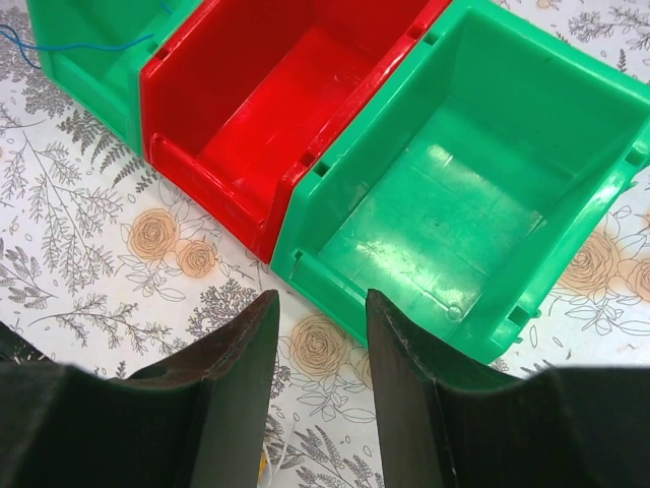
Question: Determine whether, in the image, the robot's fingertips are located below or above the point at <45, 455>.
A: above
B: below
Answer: A

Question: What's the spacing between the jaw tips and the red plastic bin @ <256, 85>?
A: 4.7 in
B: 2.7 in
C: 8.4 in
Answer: C

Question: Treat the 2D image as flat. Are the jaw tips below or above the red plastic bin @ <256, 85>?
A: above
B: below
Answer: B

